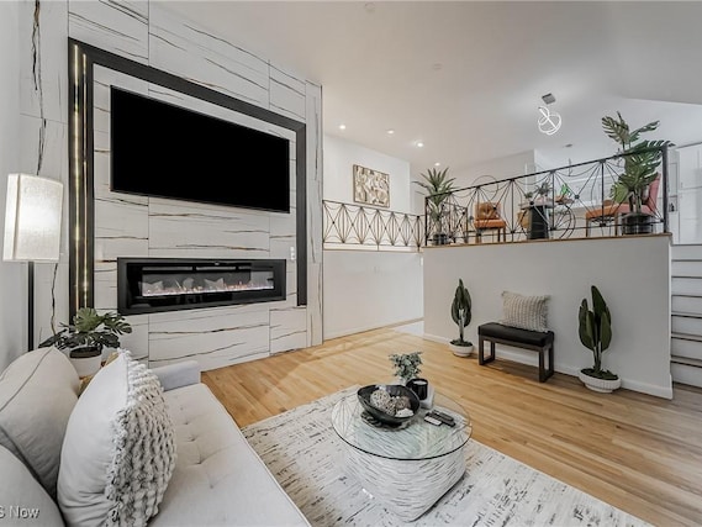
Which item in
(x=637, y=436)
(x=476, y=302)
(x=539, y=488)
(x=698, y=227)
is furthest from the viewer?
(x=698, y=227)

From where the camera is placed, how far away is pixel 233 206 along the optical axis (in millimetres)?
3594

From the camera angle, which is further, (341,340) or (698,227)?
(698,227)

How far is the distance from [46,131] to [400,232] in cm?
581

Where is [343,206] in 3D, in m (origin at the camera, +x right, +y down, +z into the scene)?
(-0.13, -1.12, 6.03)

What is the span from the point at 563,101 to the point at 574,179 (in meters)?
4.54

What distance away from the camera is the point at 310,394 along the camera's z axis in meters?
2.82

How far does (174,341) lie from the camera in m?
3.24

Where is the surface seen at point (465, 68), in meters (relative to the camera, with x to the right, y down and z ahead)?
(1.47, -2.47, 3.78)

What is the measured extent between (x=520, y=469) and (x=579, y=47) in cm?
430

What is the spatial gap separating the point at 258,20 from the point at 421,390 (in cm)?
386

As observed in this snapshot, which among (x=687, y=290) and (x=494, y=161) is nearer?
(x=687, y=290)

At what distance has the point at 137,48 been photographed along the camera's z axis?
3.04m

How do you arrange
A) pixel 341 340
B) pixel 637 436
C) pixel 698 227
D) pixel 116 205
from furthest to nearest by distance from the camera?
pixel 698 227
pixel 341 340
pixel 116 205
pixel 637 436

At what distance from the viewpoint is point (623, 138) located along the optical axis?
10.1 feet

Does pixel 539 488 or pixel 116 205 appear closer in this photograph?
pixel 539 488

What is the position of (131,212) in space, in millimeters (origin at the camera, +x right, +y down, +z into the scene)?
(-2082, -482, 3003)

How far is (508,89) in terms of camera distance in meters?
4.21

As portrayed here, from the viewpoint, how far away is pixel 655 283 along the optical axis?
265 cm

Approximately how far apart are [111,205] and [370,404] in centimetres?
293

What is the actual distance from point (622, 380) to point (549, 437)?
1468 mm

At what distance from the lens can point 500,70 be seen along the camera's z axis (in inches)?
150

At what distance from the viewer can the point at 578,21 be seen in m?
2.97
